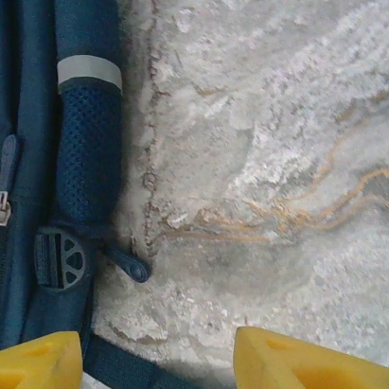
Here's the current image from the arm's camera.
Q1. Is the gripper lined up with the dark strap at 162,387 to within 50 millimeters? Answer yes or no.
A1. No.

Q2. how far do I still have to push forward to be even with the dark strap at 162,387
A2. 6 centimeters.

